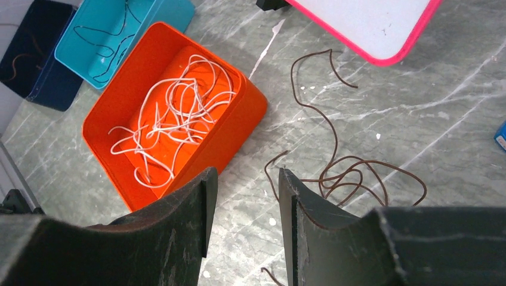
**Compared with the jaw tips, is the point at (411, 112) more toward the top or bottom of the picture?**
top

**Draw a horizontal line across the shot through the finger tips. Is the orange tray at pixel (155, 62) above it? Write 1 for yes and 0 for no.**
1

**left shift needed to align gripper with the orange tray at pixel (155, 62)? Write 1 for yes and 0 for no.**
1

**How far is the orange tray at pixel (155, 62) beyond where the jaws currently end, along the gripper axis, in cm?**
23.4 cm

